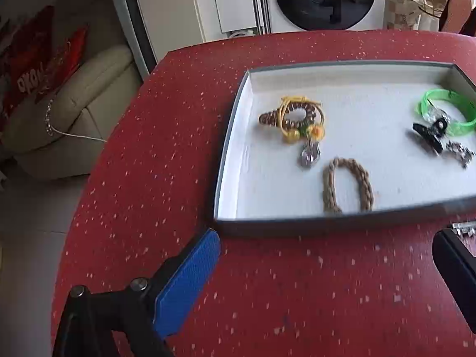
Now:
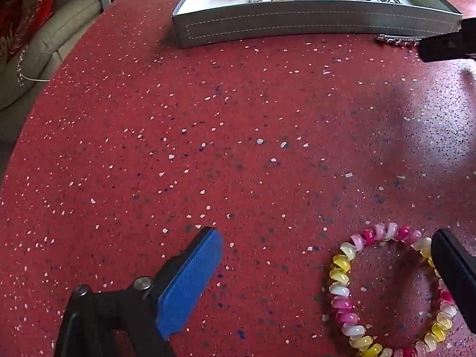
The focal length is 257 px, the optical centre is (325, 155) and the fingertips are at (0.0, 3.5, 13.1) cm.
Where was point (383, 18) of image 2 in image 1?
[458, 206]
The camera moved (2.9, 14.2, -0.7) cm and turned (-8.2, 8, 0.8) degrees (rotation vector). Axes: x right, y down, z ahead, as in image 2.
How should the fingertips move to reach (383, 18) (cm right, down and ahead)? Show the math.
Match in image 1: (458, 206)
Lens distortion: too large to triangulate
Estimated depth: about 21.5 cm
Right of the camera: about 5.5 cm
Down from the camera: about -13.0 cm
From the fingertips = (right, down, depth) - fingertips = (5.5, -13.0, 21.5) - (0.0, 3.5, 13.1) = (5.5, -16.5, 8.4) cm
Is that point where the fingertips would close? no
